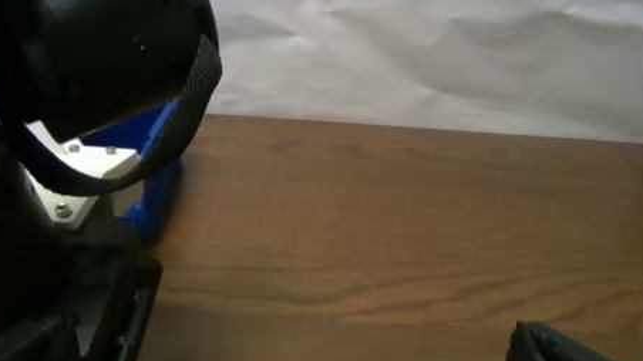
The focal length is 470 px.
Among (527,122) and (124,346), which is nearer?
(124,346)

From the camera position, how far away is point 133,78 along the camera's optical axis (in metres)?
0.130

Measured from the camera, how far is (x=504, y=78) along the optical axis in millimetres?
609

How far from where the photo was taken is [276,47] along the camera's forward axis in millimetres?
566

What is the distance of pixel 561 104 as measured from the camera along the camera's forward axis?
636 mm

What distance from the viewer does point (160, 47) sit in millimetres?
132

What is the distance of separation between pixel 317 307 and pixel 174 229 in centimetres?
14.6

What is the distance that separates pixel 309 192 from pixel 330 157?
0.086m

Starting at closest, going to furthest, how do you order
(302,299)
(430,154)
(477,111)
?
(302,299) < (430,154) < (477,111)

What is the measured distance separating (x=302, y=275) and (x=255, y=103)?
0.304m

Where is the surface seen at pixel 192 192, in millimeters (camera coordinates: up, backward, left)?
(-12, -447, 125)

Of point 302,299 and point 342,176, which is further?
point 342,176

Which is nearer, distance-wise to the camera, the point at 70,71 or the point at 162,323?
the point at 70,71

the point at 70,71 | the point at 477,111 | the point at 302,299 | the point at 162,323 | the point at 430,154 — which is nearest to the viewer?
the point at 70,71

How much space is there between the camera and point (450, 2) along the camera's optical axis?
0.553 metres

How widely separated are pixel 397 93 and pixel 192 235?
341mm

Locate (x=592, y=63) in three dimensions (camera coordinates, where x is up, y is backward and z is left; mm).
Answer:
(149, -605, -342)

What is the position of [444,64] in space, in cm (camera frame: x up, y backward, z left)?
(14.5, -59.2, -15.3)

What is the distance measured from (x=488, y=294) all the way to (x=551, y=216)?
0.516 feet

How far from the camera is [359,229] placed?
42.5 centimetres

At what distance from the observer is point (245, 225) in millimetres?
411

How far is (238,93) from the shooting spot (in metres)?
0.594

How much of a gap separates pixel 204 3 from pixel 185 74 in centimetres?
2.2
